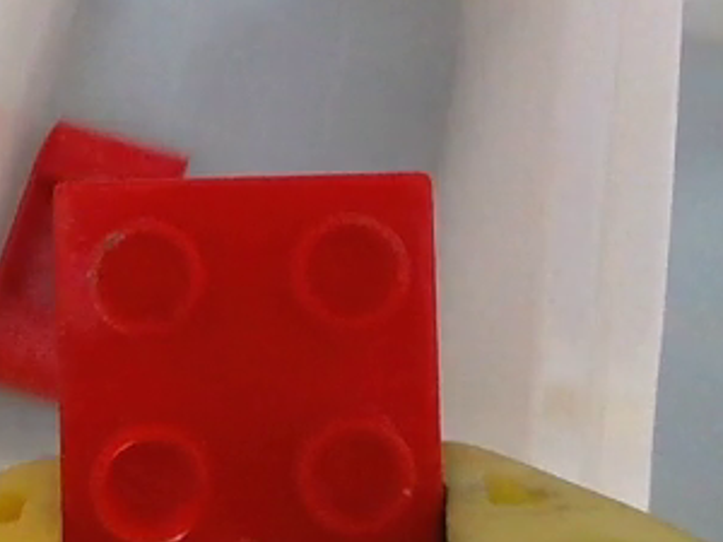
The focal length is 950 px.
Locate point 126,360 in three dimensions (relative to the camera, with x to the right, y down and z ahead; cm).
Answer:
(-1.9, 0.7, 7.5)

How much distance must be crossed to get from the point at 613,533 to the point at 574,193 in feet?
0.32

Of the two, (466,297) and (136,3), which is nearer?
(466,297)

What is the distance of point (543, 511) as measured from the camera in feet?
0.27

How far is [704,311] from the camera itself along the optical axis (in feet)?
0.83

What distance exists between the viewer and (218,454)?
0.249 ft

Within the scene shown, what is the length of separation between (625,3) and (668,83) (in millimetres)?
17

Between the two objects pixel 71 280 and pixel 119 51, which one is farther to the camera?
pixel 119 51

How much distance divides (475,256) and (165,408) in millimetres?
139

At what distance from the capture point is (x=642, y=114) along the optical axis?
0.568 ft

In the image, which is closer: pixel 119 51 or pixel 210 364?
pixel 210 364

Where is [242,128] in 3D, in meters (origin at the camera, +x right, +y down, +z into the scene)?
(-0.030, -0.036, 0.235)

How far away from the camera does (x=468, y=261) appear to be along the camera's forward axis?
0.21m

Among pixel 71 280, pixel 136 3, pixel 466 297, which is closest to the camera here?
pixel 71 280

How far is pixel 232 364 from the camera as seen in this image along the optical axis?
0.08 m

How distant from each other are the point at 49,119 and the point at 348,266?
0.16m

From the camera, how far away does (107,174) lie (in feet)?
0.68

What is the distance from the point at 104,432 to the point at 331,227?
24 mm

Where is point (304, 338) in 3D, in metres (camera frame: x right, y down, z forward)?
(-0.005, 0.005, 0.076)

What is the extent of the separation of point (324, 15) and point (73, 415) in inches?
7.37

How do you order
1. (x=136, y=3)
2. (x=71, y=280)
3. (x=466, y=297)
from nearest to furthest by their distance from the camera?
(x=71, y=280), (x=466, y=297), (x=136, y=3)

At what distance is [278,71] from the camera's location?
239 mm

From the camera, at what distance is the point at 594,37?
17.5 cm
